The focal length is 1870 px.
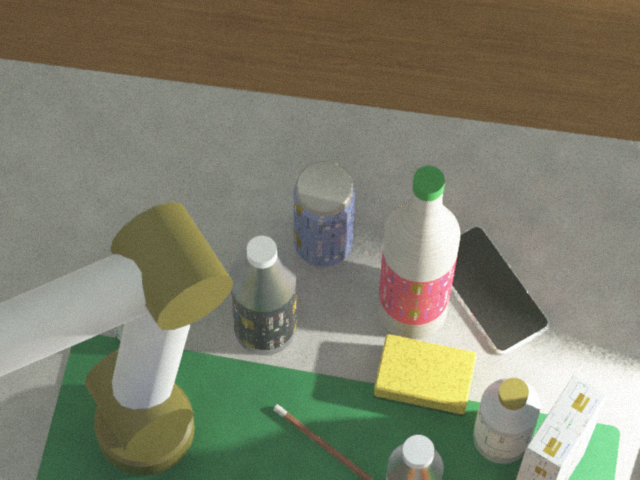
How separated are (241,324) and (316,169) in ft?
0.59

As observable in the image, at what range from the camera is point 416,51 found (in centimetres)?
327.8

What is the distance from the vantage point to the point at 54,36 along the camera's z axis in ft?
10.78

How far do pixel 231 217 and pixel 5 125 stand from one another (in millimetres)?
286

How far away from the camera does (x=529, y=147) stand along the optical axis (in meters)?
2.14

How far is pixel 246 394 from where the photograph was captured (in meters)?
2.00

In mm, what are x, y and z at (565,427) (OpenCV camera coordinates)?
(236, 180, 1800)

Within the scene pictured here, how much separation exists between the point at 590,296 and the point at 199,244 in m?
0.57

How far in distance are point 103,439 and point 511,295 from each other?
47.0 centimetres

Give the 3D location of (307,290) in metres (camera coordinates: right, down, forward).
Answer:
(-0.014, 0.055, 2.058)

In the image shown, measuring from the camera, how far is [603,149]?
2.14 metres

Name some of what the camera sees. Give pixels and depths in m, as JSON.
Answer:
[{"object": "phone", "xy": [494, 294], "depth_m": 2.049}, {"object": "jar", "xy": [323, 213], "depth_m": 1.953}]

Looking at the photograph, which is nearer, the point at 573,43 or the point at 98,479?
the point at 98,479

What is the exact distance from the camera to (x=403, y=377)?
77.88 inches

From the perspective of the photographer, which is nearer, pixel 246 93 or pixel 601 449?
pixel 601 449

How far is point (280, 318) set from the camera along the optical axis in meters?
1.95

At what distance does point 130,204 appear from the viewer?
6.898 ft

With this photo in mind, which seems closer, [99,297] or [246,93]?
[99,297]
